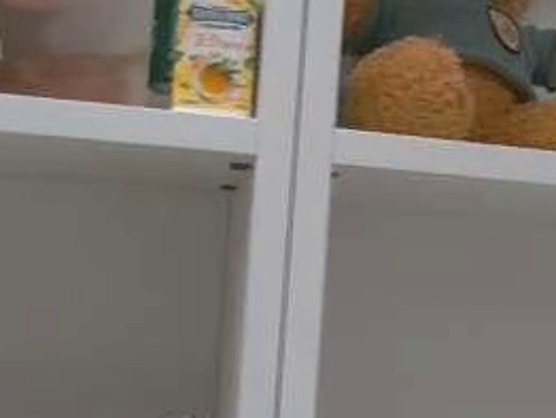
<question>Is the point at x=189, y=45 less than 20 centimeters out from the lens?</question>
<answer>No.</answer>
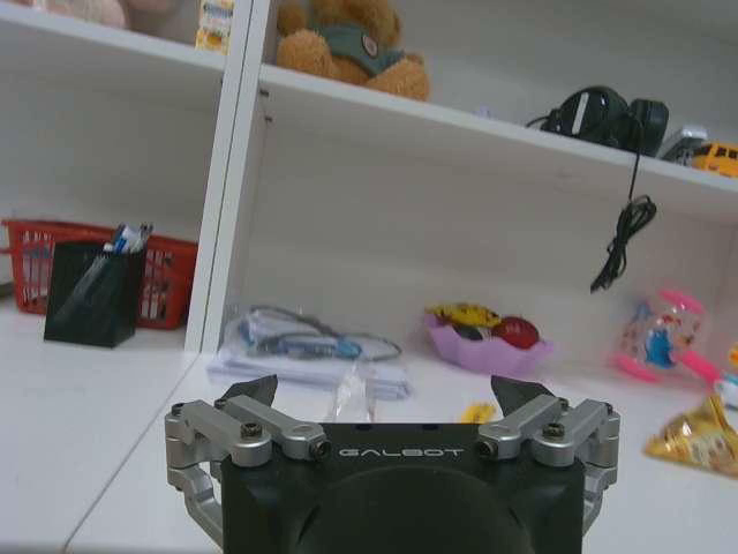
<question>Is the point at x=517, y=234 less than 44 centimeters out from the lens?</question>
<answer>No.</answer>
